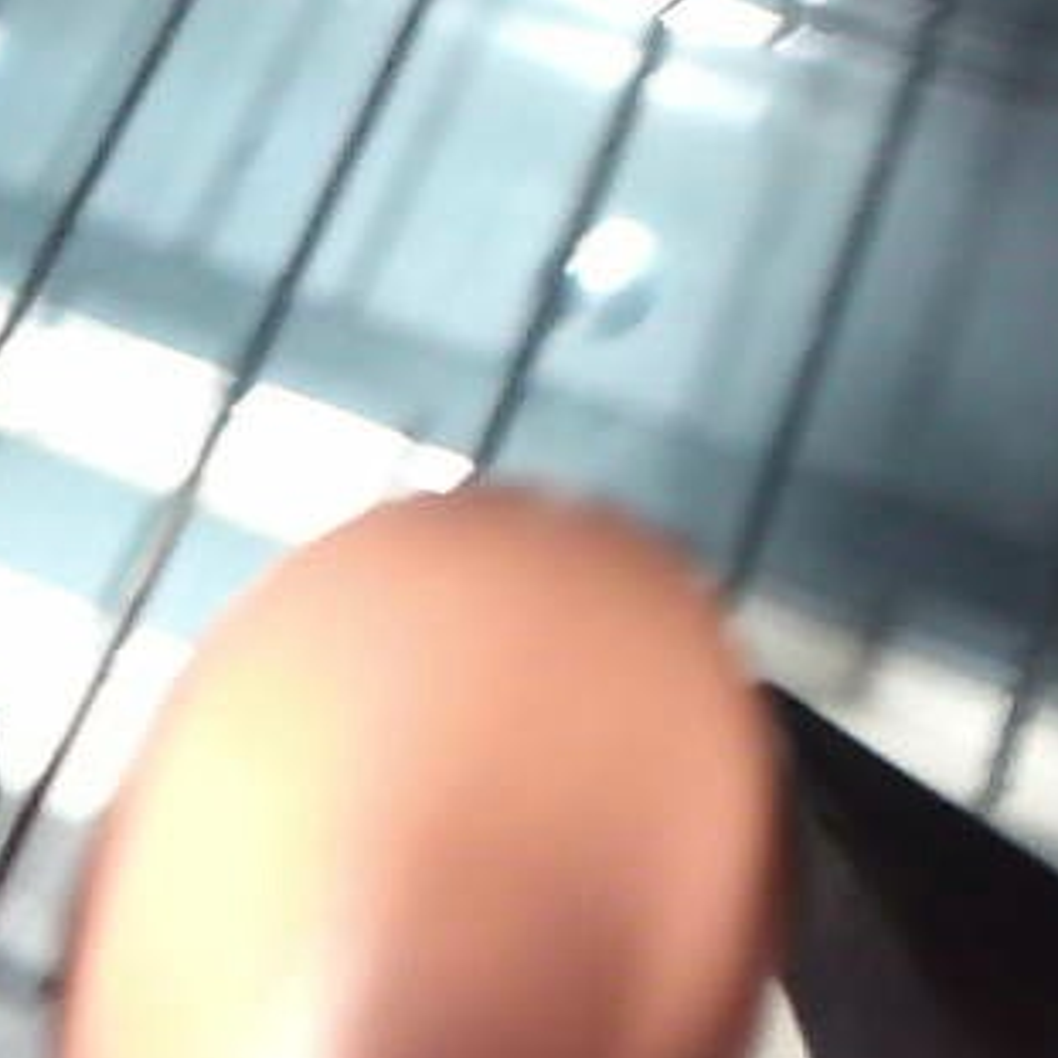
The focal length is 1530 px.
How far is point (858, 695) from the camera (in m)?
0.181
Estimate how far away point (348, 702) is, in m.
0.093
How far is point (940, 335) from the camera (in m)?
0.203
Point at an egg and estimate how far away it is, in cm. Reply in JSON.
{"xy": [430, 913], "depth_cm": 8.6}
